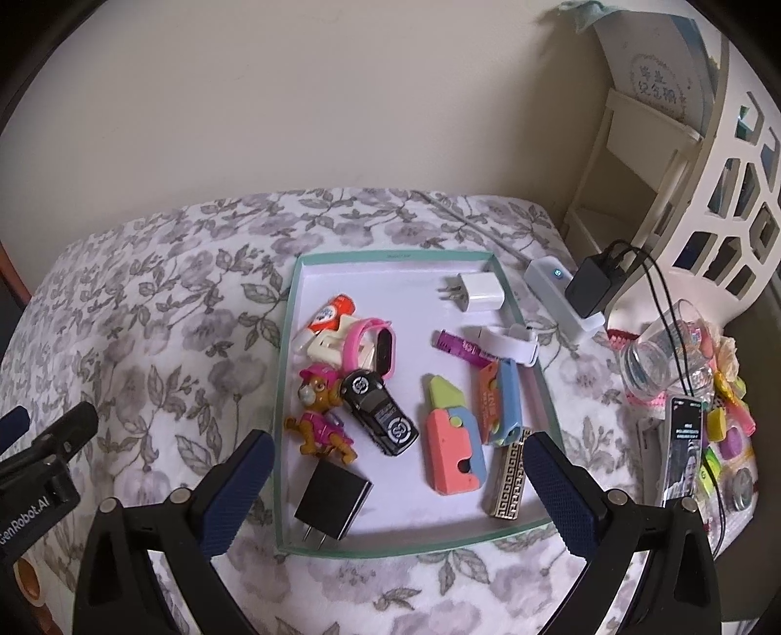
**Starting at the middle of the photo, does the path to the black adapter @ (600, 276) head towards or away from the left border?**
away from

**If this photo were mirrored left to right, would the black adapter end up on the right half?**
no

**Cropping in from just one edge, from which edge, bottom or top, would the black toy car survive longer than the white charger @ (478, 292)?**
top

